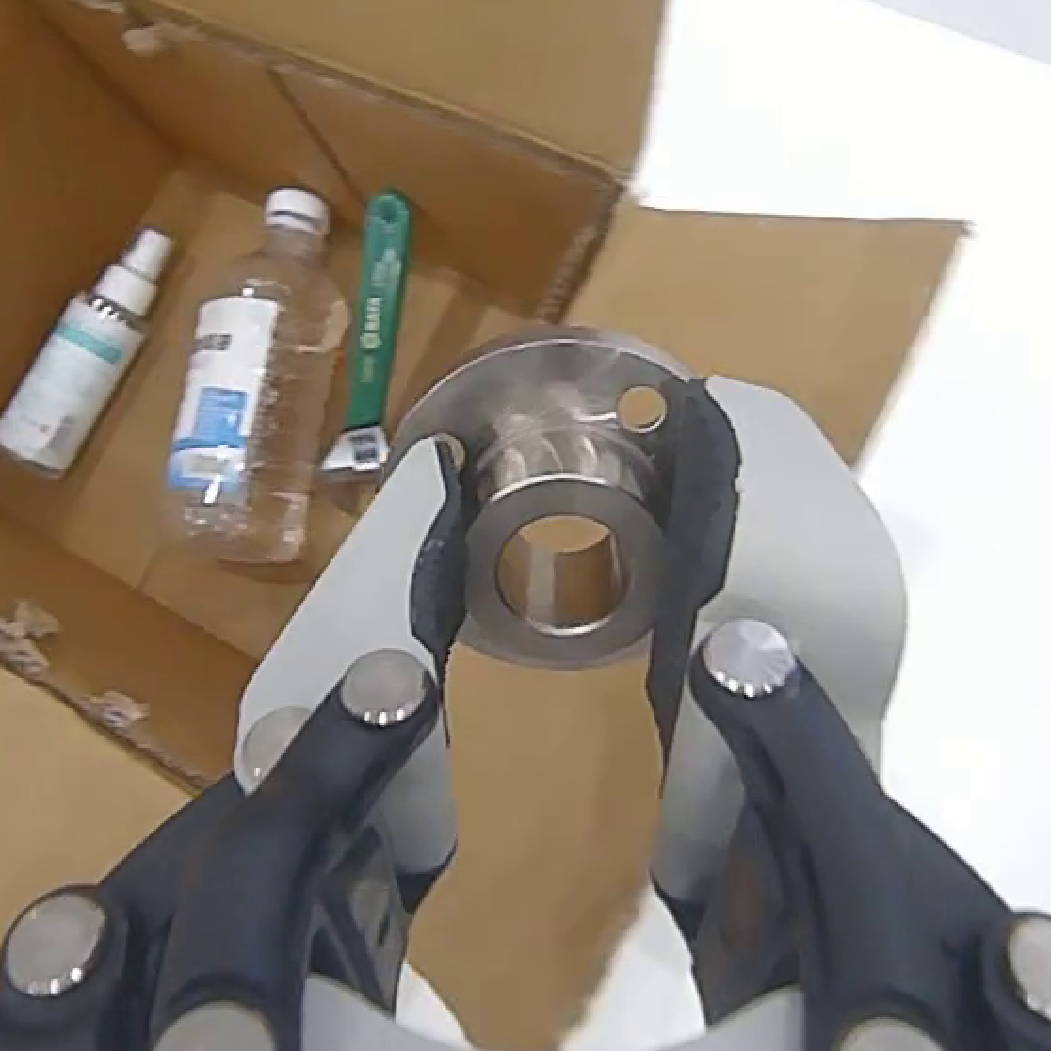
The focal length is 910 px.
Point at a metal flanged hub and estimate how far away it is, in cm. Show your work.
Pixel: (562, 424)
Edges: (510, 660), (551, 328)
Apparent size = √((551 − 510)² + (660 − 328)²) = 335 px
Actual size ≈ 4.9 cm
Depth = focal length × actual size ÷ apparent size = 910 × 4.9 ÷ 335 = 13.3 cm
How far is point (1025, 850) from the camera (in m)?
0.377
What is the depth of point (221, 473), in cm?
41.1
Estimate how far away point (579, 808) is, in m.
0.222
